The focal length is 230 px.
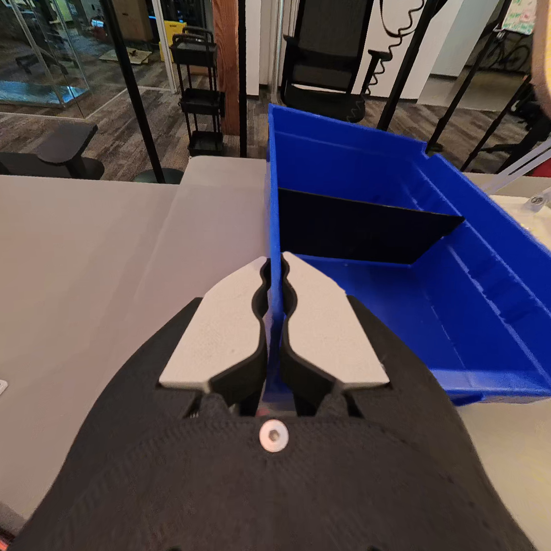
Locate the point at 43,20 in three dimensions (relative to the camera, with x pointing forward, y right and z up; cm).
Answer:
(267.0, -267.6, 294.8)

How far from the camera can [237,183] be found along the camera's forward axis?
1.277ft

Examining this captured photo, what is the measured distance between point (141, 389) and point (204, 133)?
2.43m

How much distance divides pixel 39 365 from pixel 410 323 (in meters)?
0.38

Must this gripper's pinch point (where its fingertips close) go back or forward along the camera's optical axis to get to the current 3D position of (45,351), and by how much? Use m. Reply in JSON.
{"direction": "forward", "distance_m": 0.100}

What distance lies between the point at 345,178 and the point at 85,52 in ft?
18.28

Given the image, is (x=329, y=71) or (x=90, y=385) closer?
(x=90, y=385)

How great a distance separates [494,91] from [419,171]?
6112 mm

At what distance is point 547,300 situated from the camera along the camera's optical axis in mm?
163

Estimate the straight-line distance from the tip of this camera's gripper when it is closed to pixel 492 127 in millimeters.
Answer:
2029

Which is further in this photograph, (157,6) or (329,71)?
(157,6)

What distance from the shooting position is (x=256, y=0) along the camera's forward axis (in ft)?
8.37

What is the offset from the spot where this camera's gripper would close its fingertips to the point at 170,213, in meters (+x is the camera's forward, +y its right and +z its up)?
(0.181, -0.147, 0.076)

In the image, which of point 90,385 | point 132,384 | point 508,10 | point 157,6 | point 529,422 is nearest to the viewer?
point 132,384

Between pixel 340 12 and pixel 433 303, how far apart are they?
2.03 meters

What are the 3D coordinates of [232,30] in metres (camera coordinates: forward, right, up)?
(1.795, -0.331, 1.904)

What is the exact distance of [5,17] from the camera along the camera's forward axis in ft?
9.70

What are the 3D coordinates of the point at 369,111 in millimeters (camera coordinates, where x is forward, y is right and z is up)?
(3400, 1387, 2408)

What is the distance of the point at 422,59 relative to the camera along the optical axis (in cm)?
346.2

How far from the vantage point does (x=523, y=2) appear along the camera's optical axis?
0.93 metres

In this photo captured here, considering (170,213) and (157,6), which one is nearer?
(170,213)

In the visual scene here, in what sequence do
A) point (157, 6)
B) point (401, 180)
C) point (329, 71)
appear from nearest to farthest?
point (401, 180) < point (329, 71) < point (157, 6)

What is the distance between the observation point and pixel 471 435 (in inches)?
7.07

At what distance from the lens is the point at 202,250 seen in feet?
0.93

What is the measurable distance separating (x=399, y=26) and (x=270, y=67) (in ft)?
5.74

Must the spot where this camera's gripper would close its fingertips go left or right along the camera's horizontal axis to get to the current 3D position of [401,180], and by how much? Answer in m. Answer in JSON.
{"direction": "right", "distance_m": 0.175}

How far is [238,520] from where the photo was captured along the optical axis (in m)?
0.04
